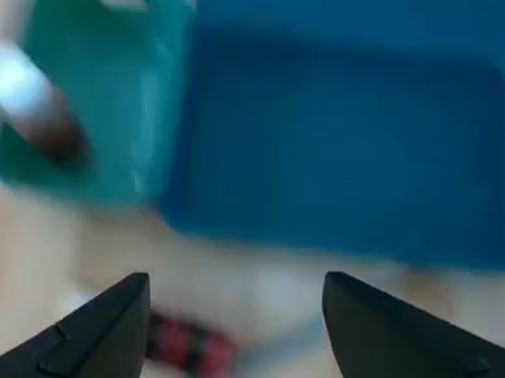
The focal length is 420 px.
Operator: Along the approach direction, how far must the gripper still advance to reach the dark red paint bottle near (191, 347)? Use a full sentence.
Robot: To be level with the dark red paint bottle near (191, 347), the gripper must still advance 4.4 in.
Operator: How would you describe where the white-capped bottle near (29, 100) is, relative to the fingers, on all three gripper axes? Use a full sentence.
Robot: In gripper coordinates, the offset from the fingertips to the white-capped bottle near (29, 100) is 3.8 in to the left, 1.5 in up and 4.6 in forward.
Operator: I need to point straight at the dark red paint bottle near (191, 347). How much left/right, how much up/down? Use a full sentence.
Robot: The sideways and vertical offset from the gripper's axis to the dark red paint bottle near (191, 347) is 0.6 in to the left and 4.1 in down.
